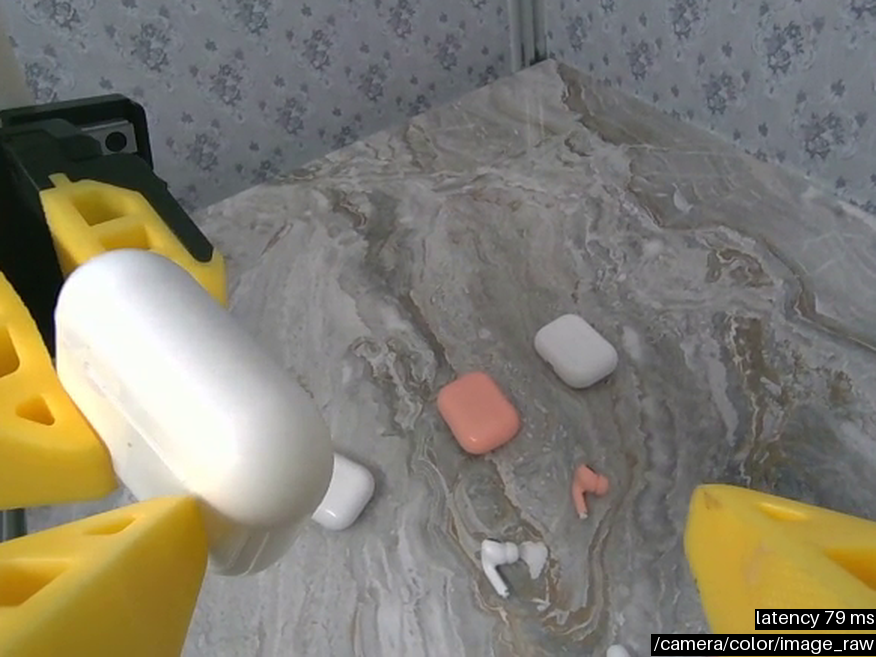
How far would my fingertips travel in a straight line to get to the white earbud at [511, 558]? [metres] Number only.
0.283
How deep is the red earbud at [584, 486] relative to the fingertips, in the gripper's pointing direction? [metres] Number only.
0.211
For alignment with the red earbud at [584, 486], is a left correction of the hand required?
Nope
